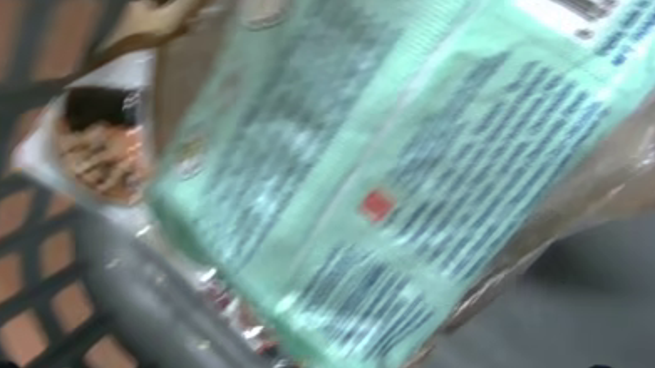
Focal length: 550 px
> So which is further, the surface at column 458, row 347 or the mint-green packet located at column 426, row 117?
The surface at column 458, row 347
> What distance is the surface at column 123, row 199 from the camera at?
16.9 cm
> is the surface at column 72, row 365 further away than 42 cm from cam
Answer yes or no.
No
